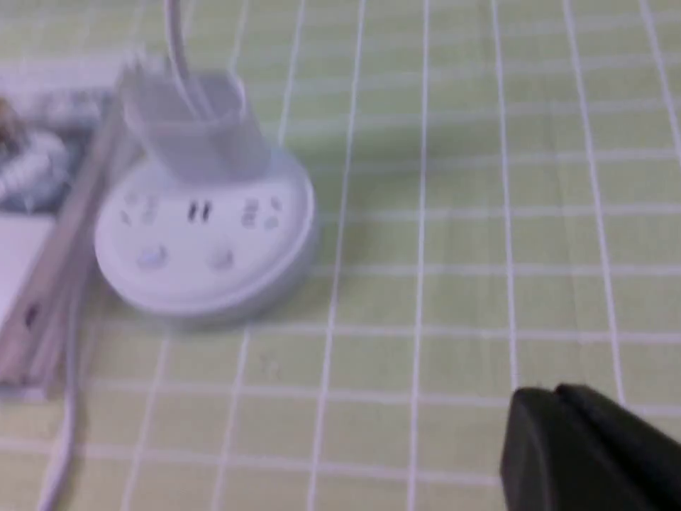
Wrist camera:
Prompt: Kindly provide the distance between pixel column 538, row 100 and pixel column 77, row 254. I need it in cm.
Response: 30.4 cm.

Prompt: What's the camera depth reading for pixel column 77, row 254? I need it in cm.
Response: 39.3 cm.

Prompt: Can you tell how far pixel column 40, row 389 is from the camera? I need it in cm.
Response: 36.0 cm.

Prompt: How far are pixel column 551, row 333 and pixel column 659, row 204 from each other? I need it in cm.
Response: 9.9 cm.

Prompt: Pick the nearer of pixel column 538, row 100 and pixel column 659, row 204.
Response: Pixel column 659, row 204.

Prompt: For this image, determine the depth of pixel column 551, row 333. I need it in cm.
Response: 33.1 cm.

